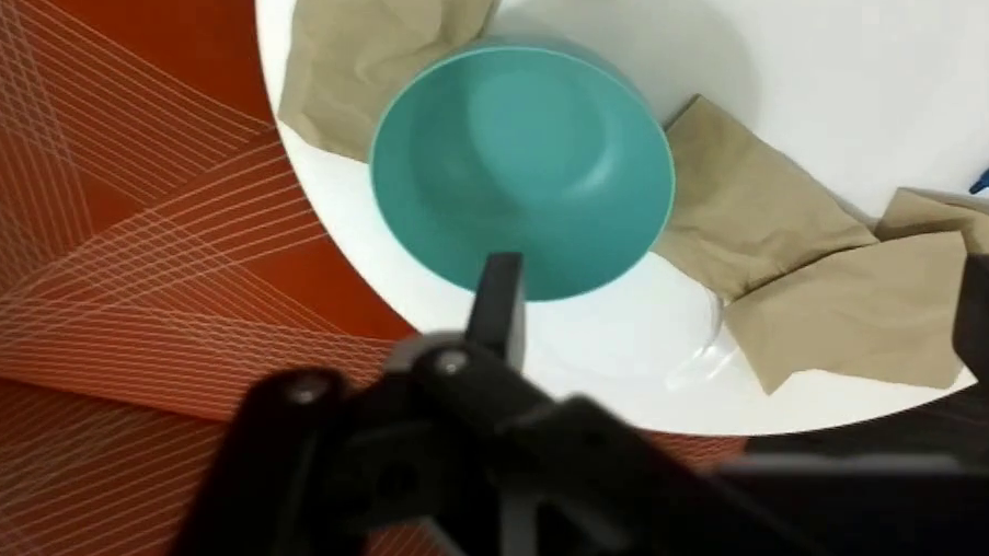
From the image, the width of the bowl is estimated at 16.5 centimeters.
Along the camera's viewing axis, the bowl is 50.9 centimeters out.
